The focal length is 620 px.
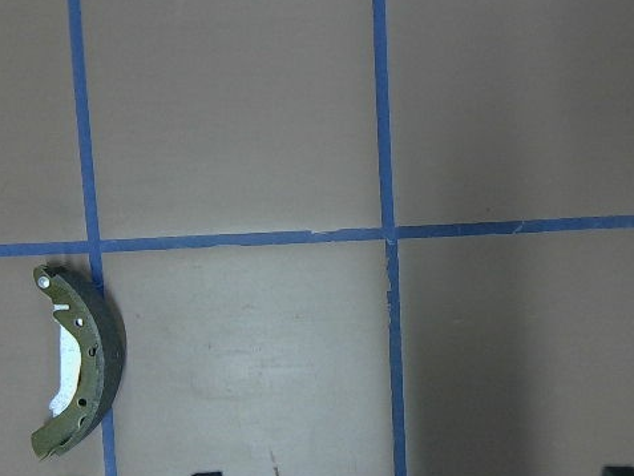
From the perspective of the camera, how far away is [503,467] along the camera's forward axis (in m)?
0.494

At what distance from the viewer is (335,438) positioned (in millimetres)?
505

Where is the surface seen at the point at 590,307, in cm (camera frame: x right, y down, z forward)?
(22.1, 5.6, 48.3)

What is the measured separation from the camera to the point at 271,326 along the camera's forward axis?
50.6 centimetres

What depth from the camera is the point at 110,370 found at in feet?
1.654

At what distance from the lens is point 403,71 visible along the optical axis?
1.601ft

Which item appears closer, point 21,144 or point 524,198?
point 524,198

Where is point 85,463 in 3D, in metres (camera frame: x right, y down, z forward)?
(-0.193, 0.189, 0.524)

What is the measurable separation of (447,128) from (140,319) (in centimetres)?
29.3

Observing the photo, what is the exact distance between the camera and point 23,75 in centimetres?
51.4

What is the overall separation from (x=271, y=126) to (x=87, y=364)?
0.240m

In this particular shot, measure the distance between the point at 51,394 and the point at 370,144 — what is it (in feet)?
1.098

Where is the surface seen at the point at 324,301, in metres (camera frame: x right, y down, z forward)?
(0.007, 0.052, 0.501)

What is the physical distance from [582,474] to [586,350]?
10.4 cm

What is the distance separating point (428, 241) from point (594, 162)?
145 millimetres

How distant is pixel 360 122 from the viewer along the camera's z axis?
0.493 metres

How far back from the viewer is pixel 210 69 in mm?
501

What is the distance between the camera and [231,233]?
1.658ft

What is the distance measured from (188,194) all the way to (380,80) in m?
0.179
